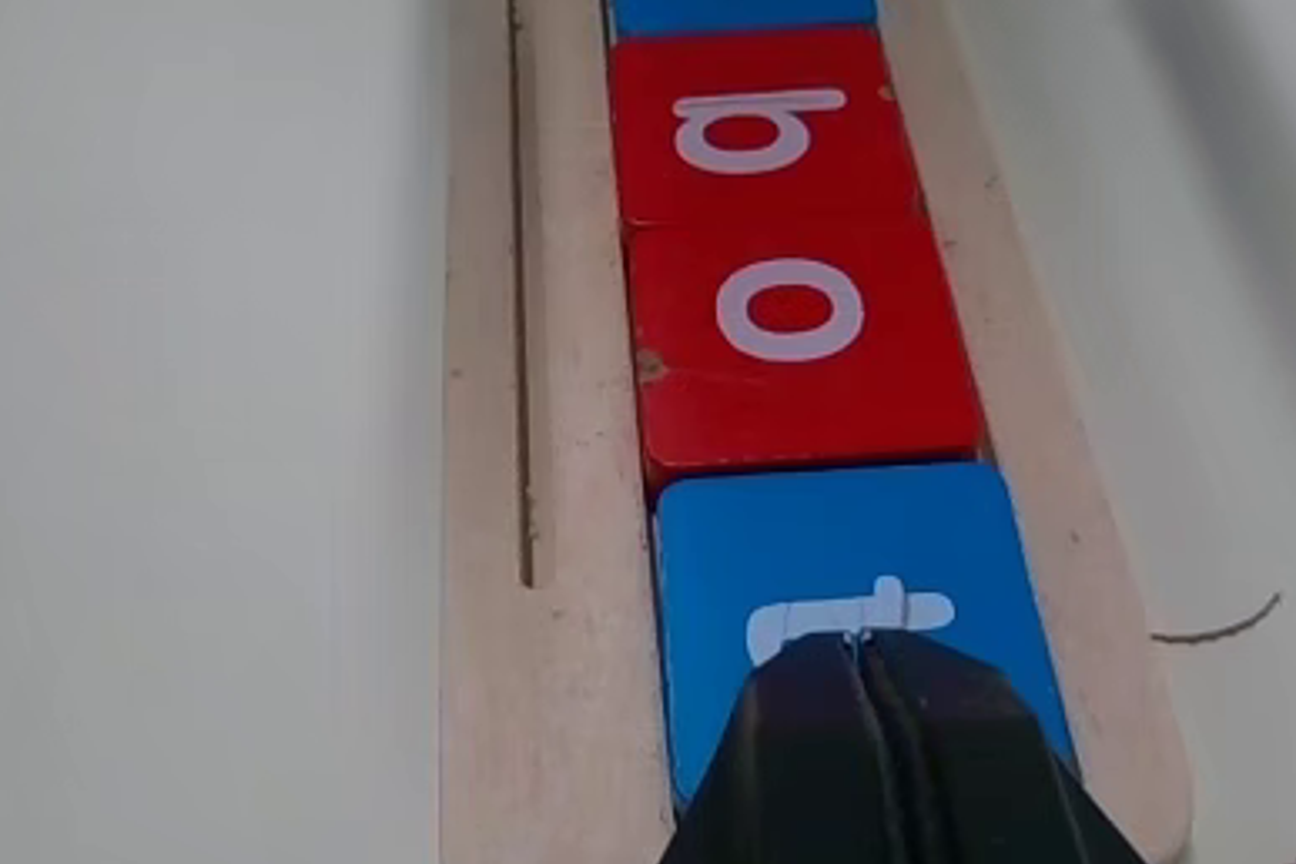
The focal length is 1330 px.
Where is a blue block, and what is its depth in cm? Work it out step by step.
Position in the image: (882, 550)
Endpoints: (663, 640), (1037, 608)
Size in the image = √((1037 - 663)² + (640 - 608)²) = 375 px
Actual size ≈ 3.2 cm
Depth = focal length · actual size / size in the image = 1330 · 3.2 / 375 = 11.3 cm
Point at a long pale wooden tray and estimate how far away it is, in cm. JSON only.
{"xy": [554, 771], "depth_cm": 11.4}
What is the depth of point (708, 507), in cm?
11.9
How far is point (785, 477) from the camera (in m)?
0.120
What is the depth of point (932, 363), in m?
0.128
